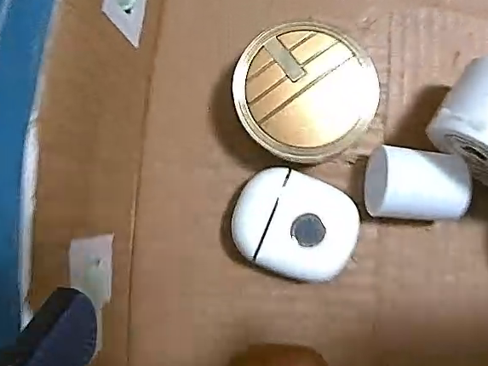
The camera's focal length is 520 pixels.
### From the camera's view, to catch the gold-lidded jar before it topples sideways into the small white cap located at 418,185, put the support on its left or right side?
Right

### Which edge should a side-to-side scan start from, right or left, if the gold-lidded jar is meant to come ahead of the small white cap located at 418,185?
Left

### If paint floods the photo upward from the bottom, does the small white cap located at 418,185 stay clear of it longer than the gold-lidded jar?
No

